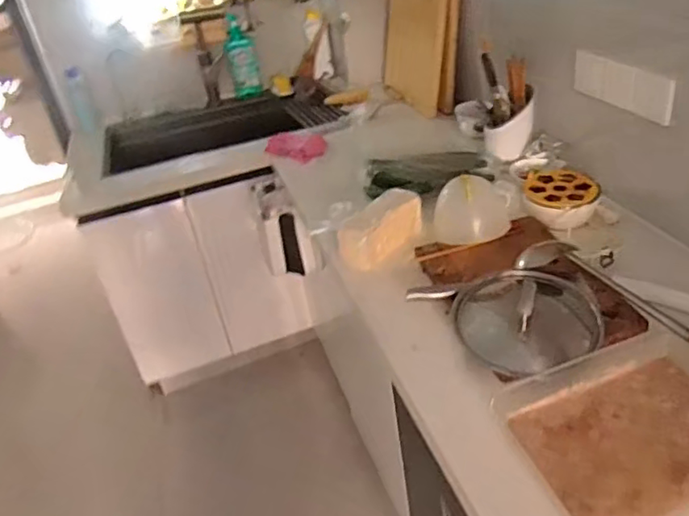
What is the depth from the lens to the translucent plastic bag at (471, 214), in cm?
114.7
